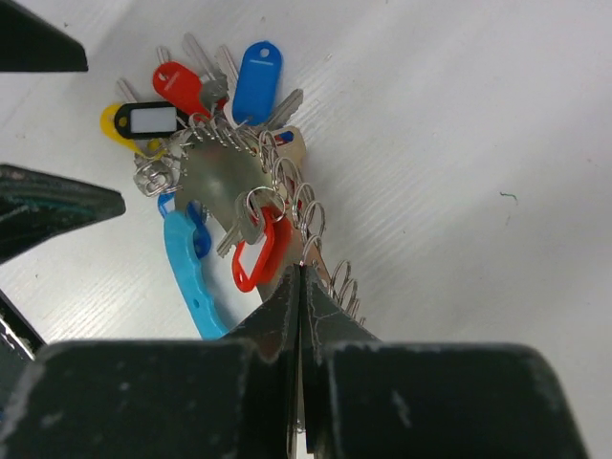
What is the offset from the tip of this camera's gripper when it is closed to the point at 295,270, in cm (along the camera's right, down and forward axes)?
(-0.2, -0.2, -1.0)

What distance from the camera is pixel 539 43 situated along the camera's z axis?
186mm

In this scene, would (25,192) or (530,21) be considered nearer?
(25,192)

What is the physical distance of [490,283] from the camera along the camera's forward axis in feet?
0.682

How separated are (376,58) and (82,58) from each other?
0.152 metres

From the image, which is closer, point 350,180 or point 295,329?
point 295,329

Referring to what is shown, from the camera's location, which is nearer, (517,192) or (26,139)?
(517,192)

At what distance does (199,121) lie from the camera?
213 mm

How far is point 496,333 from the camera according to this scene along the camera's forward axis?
0.211 meters

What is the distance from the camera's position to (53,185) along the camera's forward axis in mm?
130

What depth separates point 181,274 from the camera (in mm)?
227

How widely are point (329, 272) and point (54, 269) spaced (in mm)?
195

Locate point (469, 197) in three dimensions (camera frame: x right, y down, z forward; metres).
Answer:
(0.090, -0.018, 0.203)

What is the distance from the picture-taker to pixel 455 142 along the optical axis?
0.200 metres

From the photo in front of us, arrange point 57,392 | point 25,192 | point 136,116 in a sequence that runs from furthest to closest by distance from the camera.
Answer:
1. point 136,116
2. point 25,192
3. point 57,392

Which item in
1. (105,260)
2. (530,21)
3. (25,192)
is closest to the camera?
(25,192)

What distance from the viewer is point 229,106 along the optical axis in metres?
0.217

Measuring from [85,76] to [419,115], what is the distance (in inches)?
8.11

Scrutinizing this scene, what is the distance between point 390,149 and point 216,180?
96 mm

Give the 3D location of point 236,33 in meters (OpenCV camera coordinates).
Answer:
(-0.040, -0.113, 0.212)

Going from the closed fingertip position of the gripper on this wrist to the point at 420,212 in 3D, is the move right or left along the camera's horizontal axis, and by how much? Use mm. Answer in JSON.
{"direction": "right", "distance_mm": 66}

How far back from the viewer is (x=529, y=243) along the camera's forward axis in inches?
7.91

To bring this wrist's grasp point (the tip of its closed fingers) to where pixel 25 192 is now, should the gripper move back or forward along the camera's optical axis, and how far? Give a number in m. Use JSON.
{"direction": "back", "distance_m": 0.026}

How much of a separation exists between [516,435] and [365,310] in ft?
0.646

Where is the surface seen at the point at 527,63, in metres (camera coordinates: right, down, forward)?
(0.113, -0.085, 0.188)

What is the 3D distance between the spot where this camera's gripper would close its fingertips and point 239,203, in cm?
5.3

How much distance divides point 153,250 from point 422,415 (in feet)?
0.787
